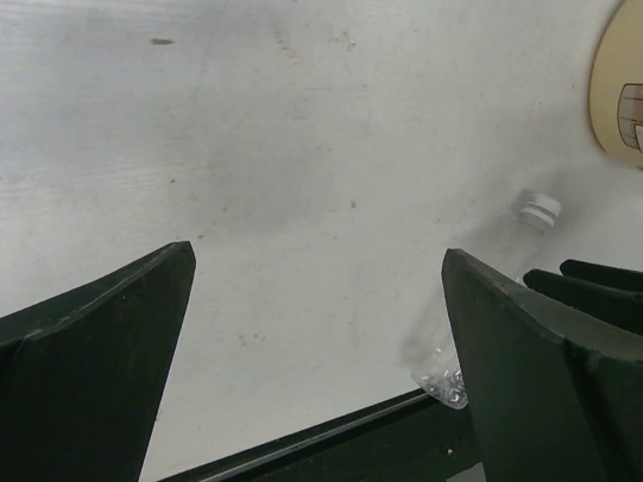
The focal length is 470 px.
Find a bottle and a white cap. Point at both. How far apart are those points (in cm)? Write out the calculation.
Bottle: pixel (517, 238), depth ~ 48.6 cm
White cap: pixel (541, 211), depth ~ 47.2 cm
Offset in the image plane ~ 3.3 cm
Depth offset = 48.6 - 47.2 = 1.4 cm
Distance = sqrt(offset in the image plane**2 + depth offset**2) = sqrt(3.3**2 + 1.4**2) = 3.6 cm
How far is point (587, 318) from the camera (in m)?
0.09
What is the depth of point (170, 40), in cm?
28.2
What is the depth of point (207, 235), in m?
0.33
